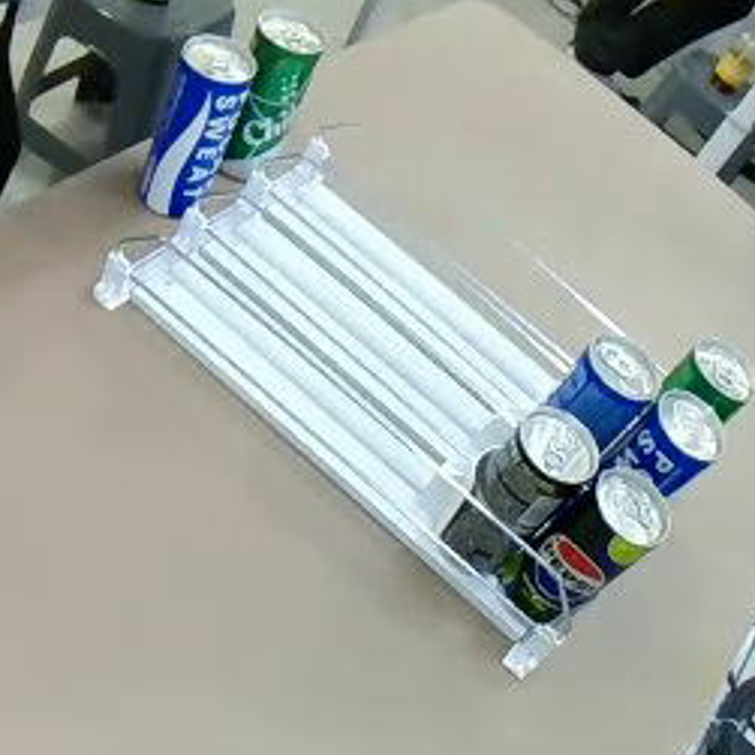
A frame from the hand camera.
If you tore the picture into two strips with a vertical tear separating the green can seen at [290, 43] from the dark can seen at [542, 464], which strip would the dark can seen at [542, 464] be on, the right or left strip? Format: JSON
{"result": "right"}
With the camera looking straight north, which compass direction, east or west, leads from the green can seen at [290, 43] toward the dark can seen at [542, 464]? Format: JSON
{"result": "east"}
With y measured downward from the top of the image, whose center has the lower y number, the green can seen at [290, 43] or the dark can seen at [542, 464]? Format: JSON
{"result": "the green can"}
